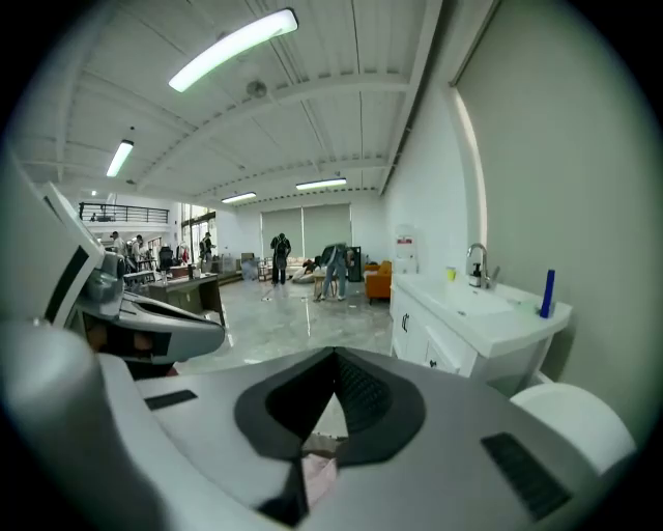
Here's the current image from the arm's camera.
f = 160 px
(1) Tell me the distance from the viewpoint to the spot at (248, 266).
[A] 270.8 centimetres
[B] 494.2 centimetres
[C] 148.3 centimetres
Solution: B
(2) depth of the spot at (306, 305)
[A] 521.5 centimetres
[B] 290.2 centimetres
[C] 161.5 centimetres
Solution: B
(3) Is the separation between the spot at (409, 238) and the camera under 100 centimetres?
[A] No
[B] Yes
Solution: A
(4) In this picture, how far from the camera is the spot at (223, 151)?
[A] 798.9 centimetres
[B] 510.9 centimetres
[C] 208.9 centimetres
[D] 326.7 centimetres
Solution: C
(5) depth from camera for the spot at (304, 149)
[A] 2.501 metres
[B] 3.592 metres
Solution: A
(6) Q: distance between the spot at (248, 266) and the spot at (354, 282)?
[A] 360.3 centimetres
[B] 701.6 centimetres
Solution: A
